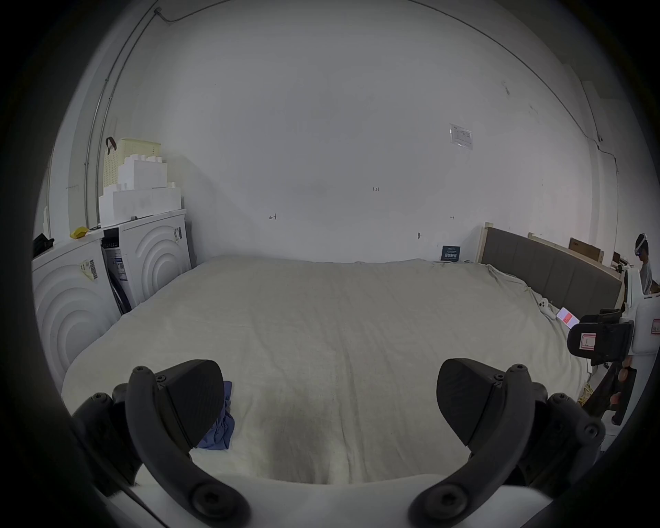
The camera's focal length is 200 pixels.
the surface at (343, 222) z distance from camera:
1212 mm
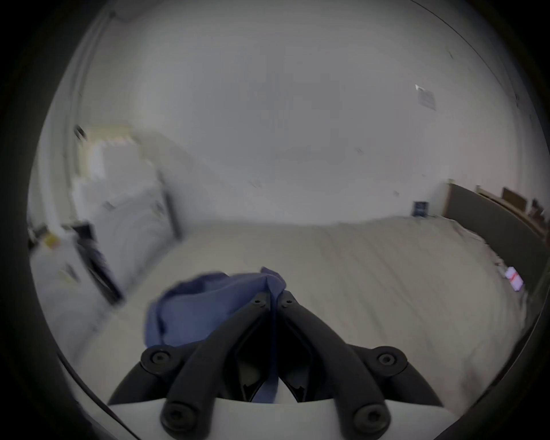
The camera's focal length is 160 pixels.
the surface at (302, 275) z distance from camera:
562 mm
